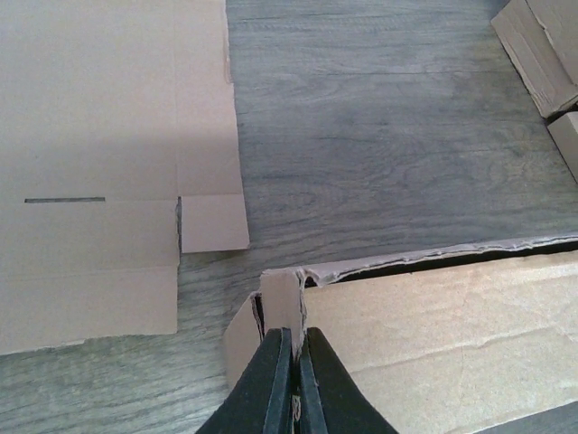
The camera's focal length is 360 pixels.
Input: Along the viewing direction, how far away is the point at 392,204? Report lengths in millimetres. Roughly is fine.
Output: 375mm
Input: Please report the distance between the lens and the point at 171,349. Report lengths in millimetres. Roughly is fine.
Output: 274mm
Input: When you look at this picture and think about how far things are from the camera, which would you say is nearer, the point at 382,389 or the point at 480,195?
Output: The point at 382,389
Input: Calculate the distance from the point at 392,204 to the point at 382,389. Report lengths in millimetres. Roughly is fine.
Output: 279mm
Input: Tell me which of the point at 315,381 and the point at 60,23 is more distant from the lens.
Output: The point at 60,23
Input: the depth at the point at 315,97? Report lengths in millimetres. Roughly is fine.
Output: 404mm
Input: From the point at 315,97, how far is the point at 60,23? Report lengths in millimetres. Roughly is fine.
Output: 272mm
